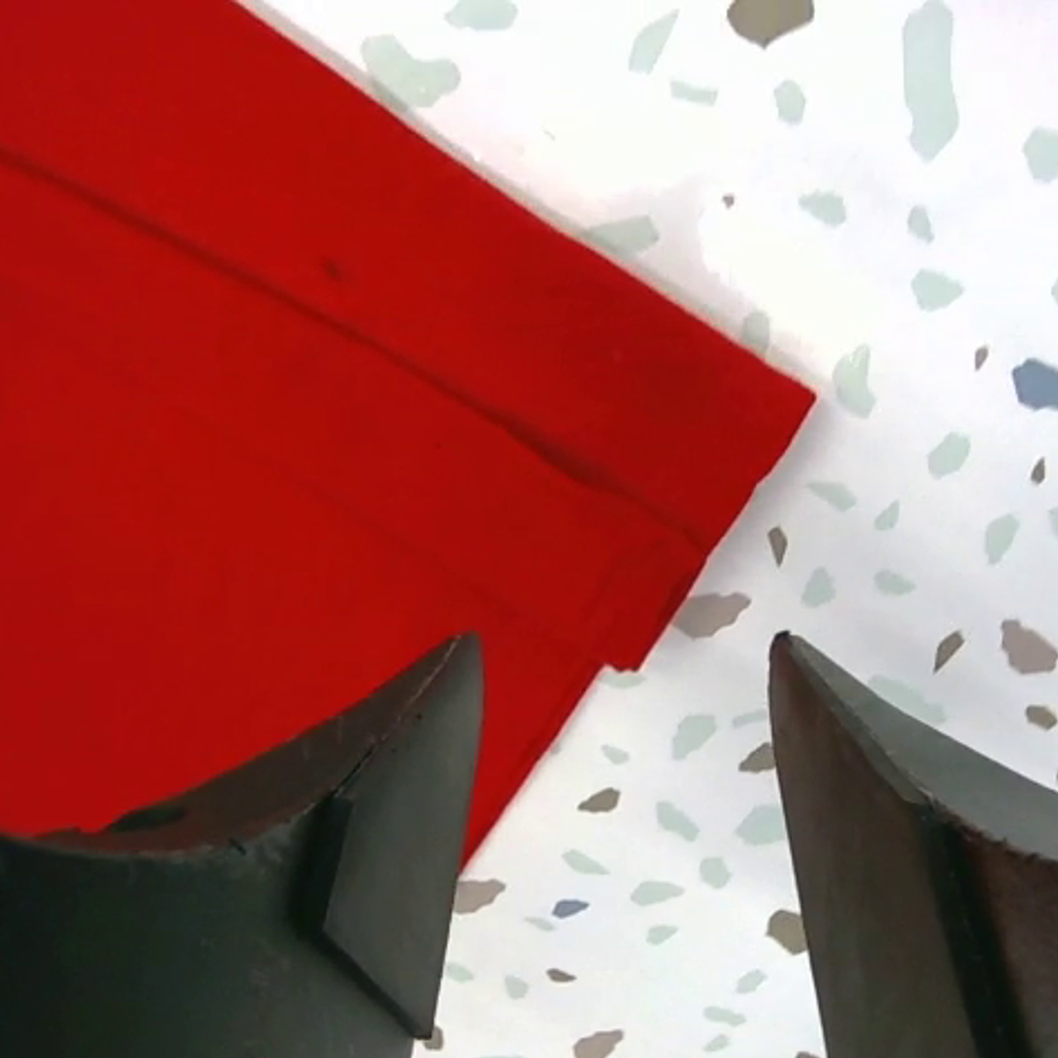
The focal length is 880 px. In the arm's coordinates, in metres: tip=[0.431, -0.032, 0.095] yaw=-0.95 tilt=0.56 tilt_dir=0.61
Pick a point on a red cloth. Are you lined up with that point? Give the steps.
Red cloth: pixel (271, 412)
Going straight down, the gripper lands at: (624, 517)
Gap right in the image ≈ -0.089 m
Gap up in the image ≈ 0.028 m
Image right, in the arm's axes = (cos(yaw), sin(yaw)) = (cos(-0.95), sin(-0.95)) = (0.582, -0.813)
Image up, in the arm's axes = (-sin(yaw), cos(yaw)) = (0.813, 0.582)
Move = gap right * image right + gap up * image up = -0.089 * (0.582, -0.813) + 0.028 * (0.813, 0.582) = (-0.029, 0.089) m
Target = tip + move = (0.431, -0.032) + (-0.029, 0.089) = (0.402, 0.057) m
Length of the move = sqrt((-0.029)^2 + 0.089^2) = 0.094 m
Lined up (within 0.02 m)? 0.094 >= 0.02, so no
